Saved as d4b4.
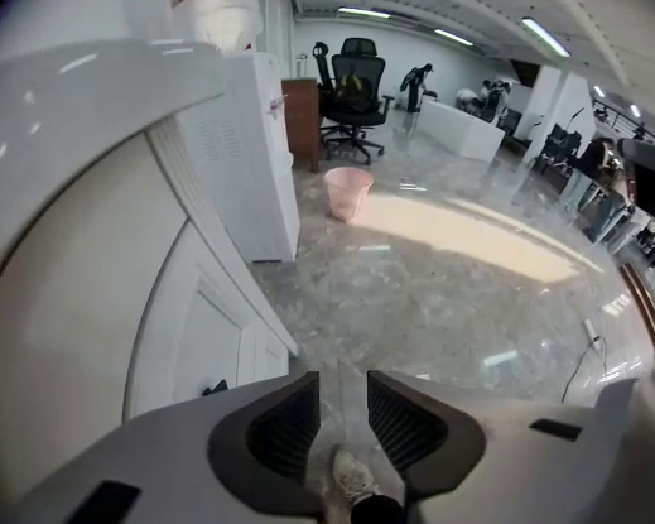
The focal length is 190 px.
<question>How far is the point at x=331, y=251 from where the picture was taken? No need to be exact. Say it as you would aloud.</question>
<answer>one hundred two centimetres</answer>
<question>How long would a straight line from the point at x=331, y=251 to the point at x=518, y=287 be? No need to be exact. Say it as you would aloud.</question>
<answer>one hundred eighteen centimetres</answer>
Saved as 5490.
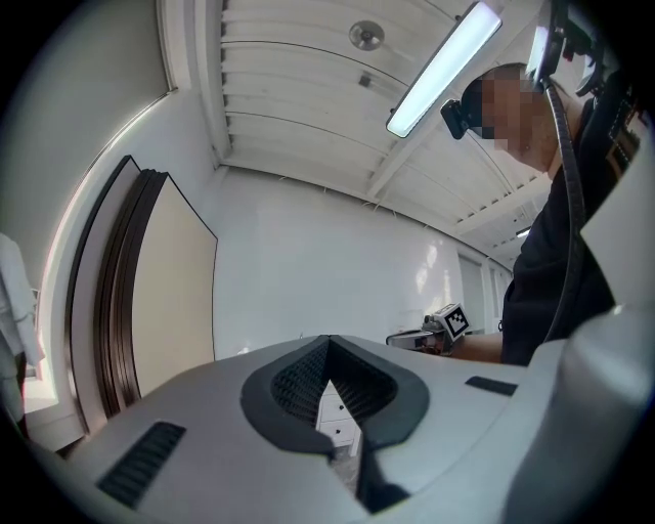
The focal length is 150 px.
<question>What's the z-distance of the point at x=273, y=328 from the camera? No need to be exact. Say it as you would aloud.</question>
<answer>one hundred thirty-four centimetres</answer>
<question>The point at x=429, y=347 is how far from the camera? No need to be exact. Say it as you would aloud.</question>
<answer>thirty-one centimetres</answer>
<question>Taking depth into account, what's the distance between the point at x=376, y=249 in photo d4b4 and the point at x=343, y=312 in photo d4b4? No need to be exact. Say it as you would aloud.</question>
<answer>forty-two centimetres</answer>
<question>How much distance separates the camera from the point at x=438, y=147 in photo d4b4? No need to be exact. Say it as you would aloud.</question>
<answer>two hundred thirty-eight centimetres</answer>
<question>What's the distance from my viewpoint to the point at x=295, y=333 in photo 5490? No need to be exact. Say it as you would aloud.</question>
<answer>one hundred thirty-eight centimetres</answer>
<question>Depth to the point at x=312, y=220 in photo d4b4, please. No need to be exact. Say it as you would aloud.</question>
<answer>one hundred twenty centimetres</answer>
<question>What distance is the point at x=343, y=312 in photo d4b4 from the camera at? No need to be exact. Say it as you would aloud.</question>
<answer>eighty centimetres</answer>
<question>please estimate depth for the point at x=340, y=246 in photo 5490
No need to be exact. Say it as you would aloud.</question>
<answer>one hundred seventy-eight centimetres</answer>
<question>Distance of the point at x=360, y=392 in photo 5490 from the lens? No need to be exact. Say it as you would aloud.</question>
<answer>eight centimetres</answer>
